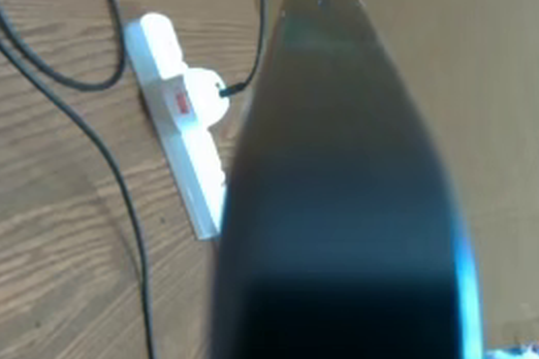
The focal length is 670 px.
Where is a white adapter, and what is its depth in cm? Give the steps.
Location: (182, 89)
Edges: (159, 133), (227, 108)
Span in pixels = sqrt((227 - 159)^2 + (133 - 108)^2) = 72 px
Actual span ≈ 6.4 cm
Distance = focal length * actual span / span in pixels = 670 * 6.4 / 72 = 59.6 cm
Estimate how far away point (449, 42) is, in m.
0.916
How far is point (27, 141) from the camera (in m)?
0.436
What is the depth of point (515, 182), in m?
0.957
